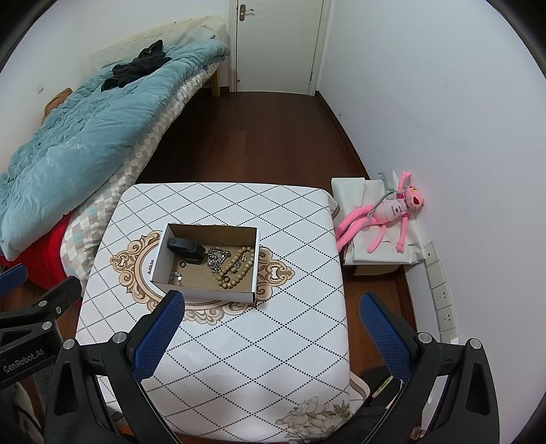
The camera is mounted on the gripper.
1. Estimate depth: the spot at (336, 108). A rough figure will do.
around 151 cm
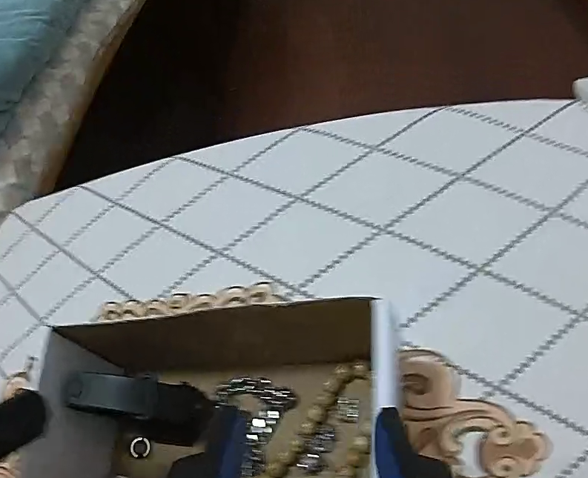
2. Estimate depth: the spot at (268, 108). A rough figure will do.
around 108 cm
